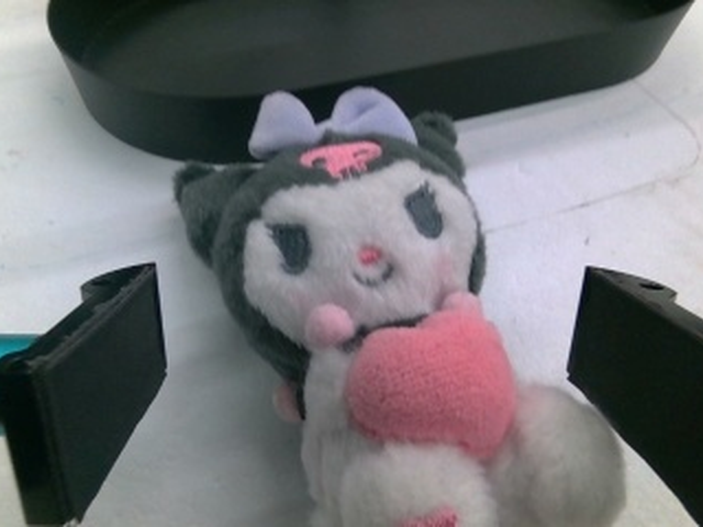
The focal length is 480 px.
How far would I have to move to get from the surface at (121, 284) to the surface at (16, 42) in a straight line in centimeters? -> Close to 21.4 cm.
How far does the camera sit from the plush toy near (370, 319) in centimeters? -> I'd say 8.9 cm.
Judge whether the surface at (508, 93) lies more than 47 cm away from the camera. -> no
